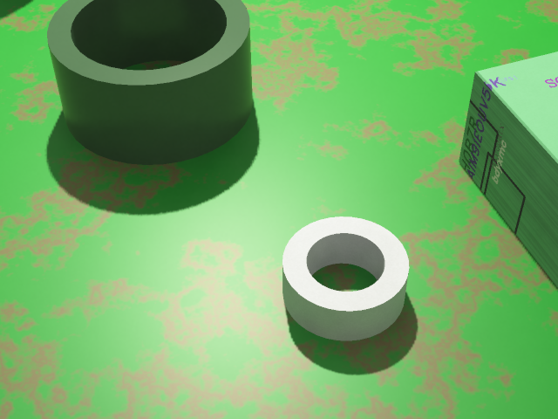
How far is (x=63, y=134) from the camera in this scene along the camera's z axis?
448 mm

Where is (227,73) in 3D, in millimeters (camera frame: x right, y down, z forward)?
(-24, -64, 417)

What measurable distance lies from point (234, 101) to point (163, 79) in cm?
4.5

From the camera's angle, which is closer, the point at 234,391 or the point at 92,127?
the point at 234,391

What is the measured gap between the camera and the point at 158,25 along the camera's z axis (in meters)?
0.477

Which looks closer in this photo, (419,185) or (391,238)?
(391,238)

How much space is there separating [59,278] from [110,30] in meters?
0.152

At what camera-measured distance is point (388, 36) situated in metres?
0.508

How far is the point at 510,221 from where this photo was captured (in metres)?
0.396

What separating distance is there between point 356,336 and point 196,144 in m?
0.133

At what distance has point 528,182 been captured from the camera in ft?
1.224

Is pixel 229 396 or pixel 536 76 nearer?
pixel 229 396

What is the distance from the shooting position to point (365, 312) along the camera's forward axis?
343mm

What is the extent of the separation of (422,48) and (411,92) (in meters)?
0.042

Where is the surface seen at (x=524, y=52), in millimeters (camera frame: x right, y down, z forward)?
(138, -88, 496)

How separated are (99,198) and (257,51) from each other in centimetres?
13.9

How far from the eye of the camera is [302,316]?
355 mm

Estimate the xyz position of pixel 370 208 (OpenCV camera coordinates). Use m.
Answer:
(0.042, -0.001, 0.409)

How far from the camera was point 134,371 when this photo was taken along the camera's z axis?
34.5 centimetres

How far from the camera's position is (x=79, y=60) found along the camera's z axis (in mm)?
411

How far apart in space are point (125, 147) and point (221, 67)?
0.061 metres

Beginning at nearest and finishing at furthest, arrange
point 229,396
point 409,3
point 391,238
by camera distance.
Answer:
point 229,396 < point 391,238 < point 409,3

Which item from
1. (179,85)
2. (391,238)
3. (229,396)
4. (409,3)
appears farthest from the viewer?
(409,3)
